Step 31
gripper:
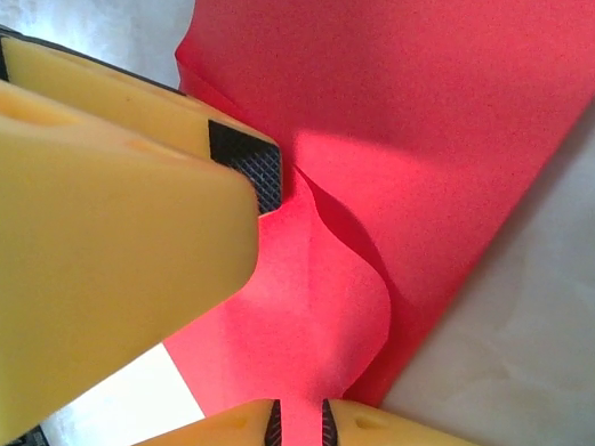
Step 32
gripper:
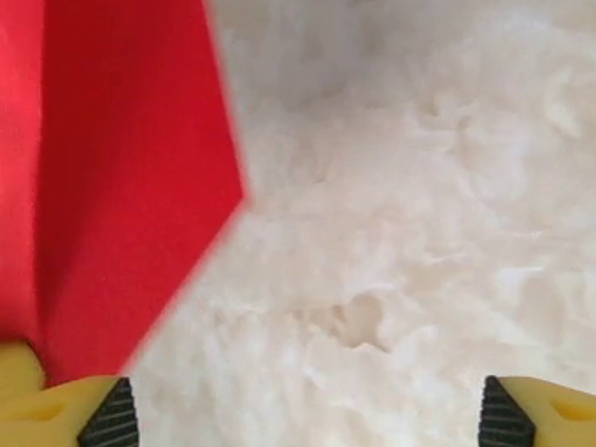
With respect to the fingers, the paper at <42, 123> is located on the left.
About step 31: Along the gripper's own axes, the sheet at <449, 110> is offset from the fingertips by two centimetres to the right, six centimetres up and zero centimetres forward.
